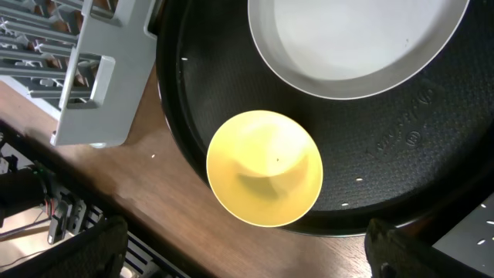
1. How far should you strafe to line up with the yellow bowl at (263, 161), in cm? Number only. Count right as positive.
+2.1
2. Camera distance of the yellow bowl, in cm? Number only.
29.5
3. Determine if the end effector, advanced 7 cm along its pointing direction, would still be short of the round tray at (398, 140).
Yes
4. Relative to the hand, does the round tray fall on the left or right?
right
